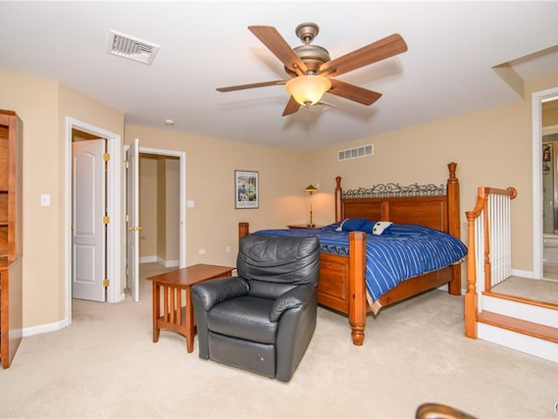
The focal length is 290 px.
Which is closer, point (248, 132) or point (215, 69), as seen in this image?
point (215, 69)

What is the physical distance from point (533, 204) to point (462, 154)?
1.06 metres

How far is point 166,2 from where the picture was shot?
177 cm

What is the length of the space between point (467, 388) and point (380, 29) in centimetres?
255

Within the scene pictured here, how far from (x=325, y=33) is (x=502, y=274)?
321 cm

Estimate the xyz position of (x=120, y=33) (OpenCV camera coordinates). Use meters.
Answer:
(-1.16, -1.29, 2.08)

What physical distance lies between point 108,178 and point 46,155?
34.4 inches

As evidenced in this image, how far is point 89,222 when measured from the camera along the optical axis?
370cm

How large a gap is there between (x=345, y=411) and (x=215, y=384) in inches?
34.5

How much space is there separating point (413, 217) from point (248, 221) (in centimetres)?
298

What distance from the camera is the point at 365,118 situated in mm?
4121

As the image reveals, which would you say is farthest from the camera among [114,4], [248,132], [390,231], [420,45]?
[248,132]

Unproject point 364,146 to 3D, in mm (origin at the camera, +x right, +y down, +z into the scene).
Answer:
(1559, -1149, 5251)

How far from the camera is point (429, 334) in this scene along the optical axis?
8.99 feet

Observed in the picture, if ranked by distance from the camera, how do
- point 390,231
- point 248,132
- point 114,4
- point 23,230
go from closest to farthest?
point 114,4 < point 23,230 < point 390,231 < point 248,132

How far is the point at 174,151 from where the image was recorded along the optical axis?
4.80 metres

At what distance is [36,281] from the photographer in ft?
9.07

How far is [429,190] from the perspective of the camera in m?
4.37

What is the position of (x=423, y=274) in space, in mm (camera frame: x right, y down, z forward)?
(1625, 730, 3243)

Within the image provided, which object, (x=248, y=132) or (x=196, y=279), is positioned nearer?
(x=196, y=279)

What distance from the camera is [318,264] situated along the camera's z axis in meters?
2.52

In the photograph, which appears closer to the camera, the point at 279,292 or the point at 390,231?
the point at 279,292

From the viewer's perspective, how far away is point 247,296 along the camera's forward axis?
8.24 feet
